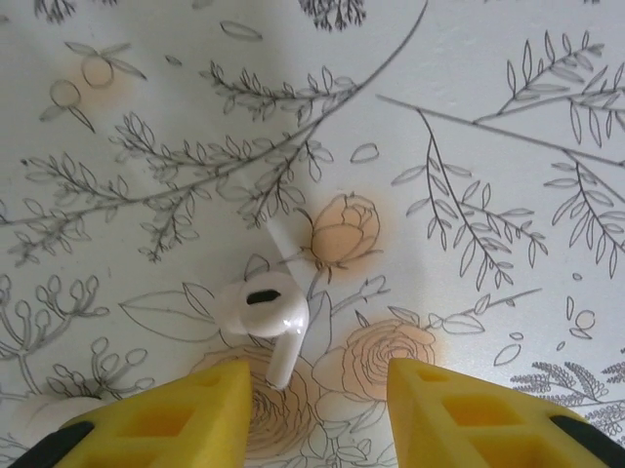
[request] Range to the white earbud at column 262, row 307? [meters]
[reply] ~0.098 meters
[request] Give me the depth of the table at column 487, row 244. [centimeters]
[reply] ~9.9 centimeters
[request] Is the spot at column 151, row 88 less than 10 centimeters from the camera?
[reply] yep
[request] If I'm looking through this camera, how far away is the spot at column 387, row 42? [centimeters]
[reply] ~8.6 centimeters
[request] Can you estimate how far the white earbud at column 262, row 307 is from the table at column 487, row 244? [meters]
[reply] ~0.061 meters
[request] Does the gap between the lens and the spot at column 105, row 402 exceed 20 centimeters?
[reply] nope
